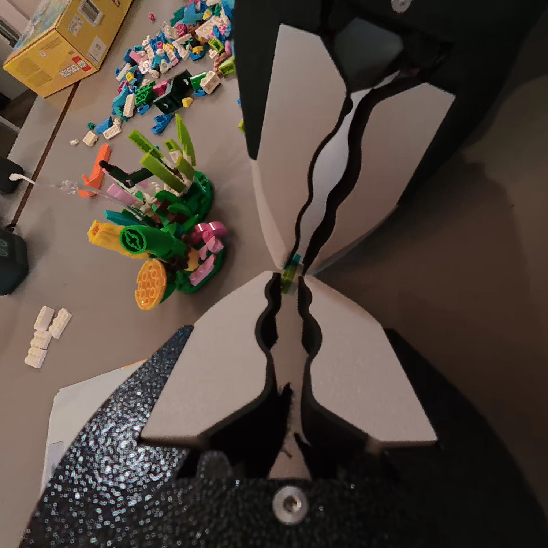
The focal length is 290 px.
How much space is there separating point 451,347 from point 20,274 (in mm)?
428

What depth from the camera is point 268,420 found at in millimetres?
74

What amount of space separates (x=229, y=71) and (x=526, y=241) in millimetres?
284

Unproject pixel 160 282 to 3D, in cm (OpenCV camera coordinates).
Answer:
(-6.7, 0.7, 17.9)

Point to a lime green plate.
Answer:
(288, 276)

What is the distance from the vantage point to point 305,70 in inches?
4.08

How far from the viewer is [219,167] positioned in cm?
25.0

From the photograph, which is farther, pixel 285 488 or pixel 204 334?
pixel 204 334

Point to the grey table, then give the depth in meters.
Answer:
(506, 291), 0.117 meters

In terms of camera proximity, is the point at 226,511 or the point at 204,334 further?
the point at 204,334

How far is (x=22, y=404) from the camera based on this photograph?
263 mm

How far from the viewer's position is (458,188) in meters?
0.145

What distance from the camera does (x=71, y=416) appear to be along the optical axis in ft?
0.735

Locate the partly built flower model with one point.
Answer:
[164,222]

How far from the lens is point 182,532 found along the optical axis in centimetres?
4.3

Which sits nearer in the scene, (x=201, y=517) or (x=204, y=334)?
(x=201, y=517)

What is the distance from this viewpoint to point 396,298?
0.456ft

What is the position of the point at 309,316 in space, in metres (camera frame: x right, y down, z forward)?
(0.012, 0.015, 0.098)

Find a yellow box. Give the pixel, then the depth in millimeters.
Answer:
[77, 20], 466 millimeters

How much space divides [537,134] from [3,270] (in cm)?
46.4

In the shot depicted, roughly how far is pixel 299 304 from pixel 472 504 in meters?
0.083
